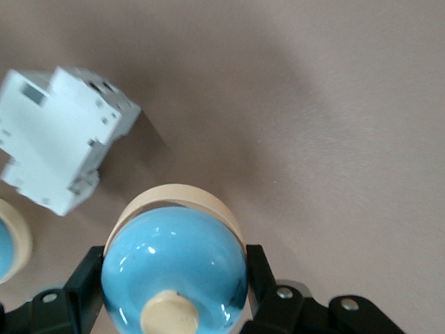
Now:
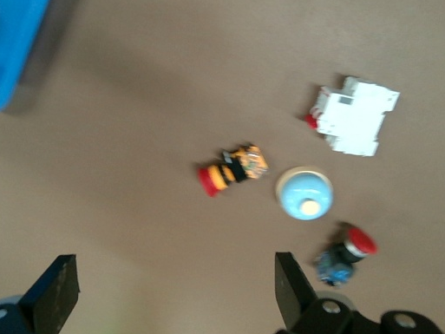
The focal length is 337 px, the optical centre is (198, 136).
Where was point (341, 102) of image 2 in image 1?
[26, 95]
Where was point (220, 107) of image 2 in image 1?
out of view
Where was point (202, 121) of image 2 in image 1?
out of view
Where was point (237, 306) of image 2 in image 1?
out of view
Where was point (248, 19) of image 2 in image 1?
out of view
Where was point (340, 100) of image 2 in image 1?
[25, 90]
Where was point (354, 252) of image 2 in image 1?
out of view
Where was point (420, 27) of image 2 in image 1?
[215, 29]
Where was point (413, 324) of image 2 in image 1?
on the gripper
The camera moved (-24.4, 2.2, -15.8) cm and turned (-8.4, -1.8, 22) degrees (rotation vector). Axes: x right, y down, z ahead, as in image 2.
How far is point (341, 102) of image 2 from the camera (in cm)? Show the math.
Same point in image 1: (26, 95)
Lens distortion: small
Corrected for the turn = (26, 95) rotated by (8.4, 1.8, -22) degrees = (24, 112)
Disparity in x = 24 − 341 = -317 px
Pixels from centre = 24 − 198 = -174 px
Depth = (focal length × move right − pixels from centre × move ahead) ÷ disparity = (337 × (-24.4) − (-174) × (-15.8)) ÷ (-317) = (-8222.8 − 2749.2) ÷ (-317) = -10972 ÷ (-317) = 34.6 cm
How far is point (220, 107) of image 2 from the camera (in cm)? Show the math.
Same point in image 1: out of view, so can't triangulate
Depth ≈ 39.2 cm
